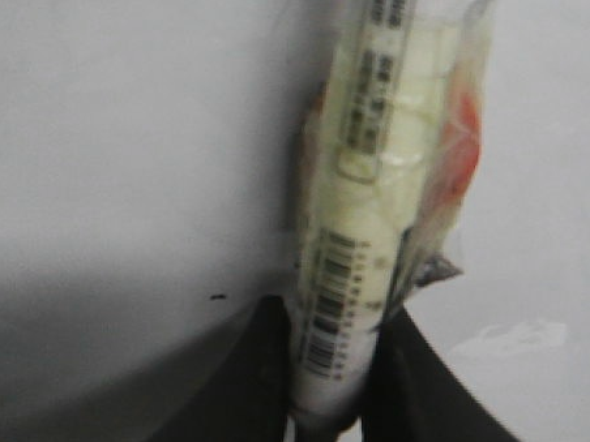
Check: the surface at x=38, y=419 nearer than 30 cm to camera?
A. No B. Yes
B. Yes
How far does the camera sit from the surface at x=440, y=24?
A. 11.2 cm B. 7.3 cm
B. 7.3 cm
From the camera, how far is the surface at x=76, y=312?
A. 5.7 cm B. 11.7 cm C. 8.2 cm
B. 11.7 cm
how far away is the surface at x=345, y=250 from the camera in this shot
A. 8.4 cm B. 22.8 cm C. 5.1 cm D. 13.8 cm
A. 8.4 cm
